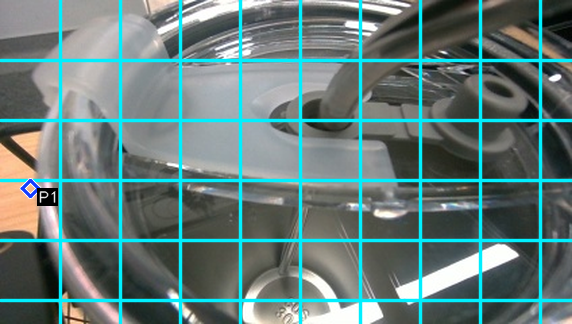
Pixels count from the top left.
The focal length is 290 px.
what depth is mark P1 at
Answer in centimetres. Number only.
25.2
